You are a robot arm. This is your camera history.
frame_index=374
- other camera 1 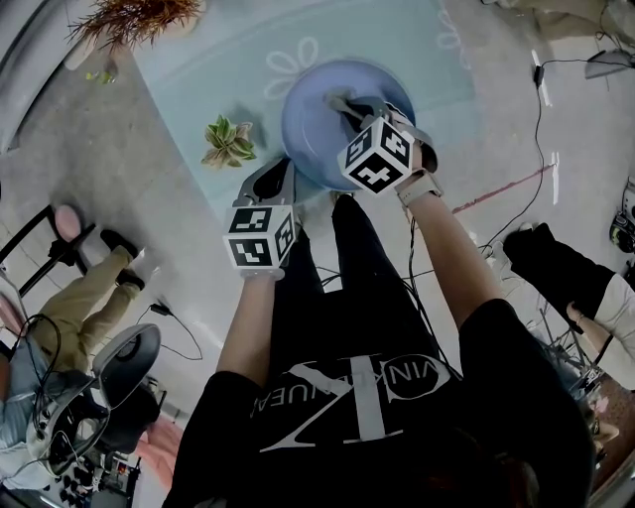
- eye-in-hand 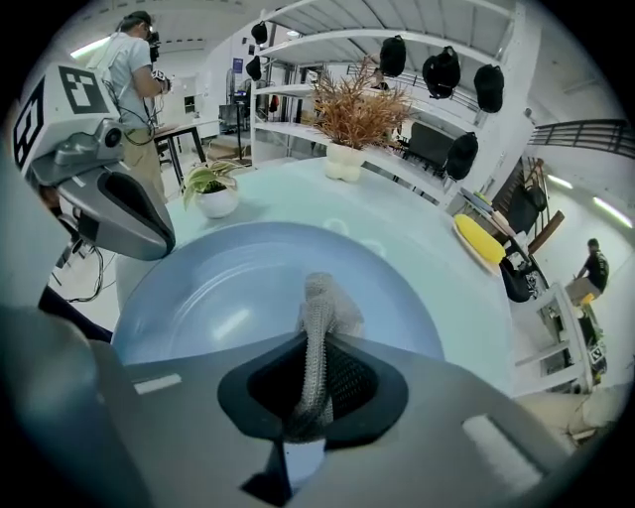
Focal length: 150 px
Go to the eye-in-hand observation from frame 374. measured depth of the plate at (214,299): 11.5 cm
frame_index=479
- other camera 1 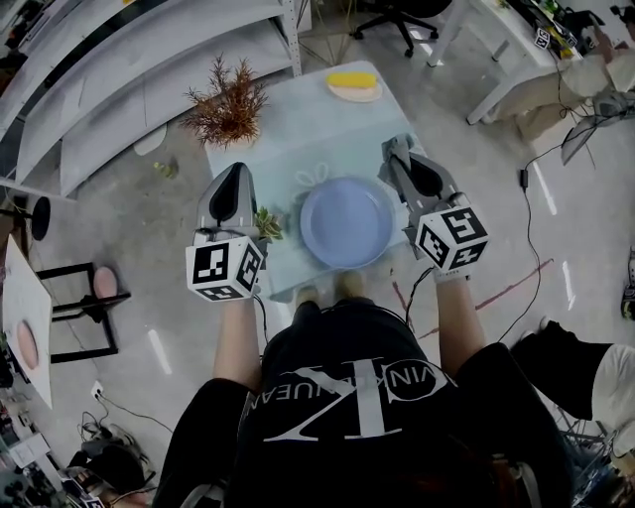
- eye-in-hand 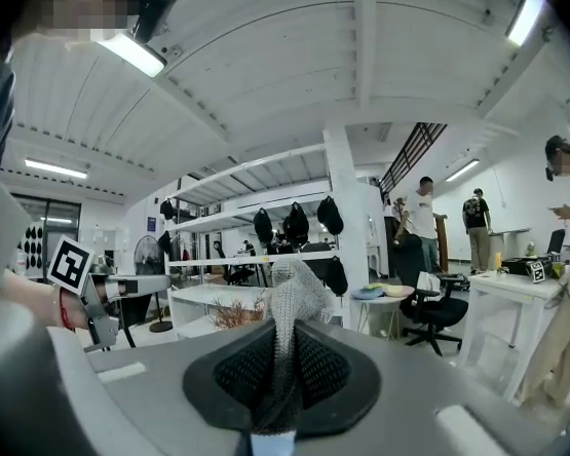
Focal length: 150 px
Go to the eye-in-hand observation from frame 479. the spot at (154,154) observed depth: 208.1 cm
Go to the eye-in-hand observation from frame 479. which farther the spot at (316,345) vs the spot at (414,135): the spot at (414,135)
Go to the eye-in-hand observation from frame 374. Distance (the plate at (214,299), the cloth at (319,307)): 9.4 cm
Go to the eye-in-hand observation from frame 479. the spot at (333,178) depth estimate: 113.1 cm
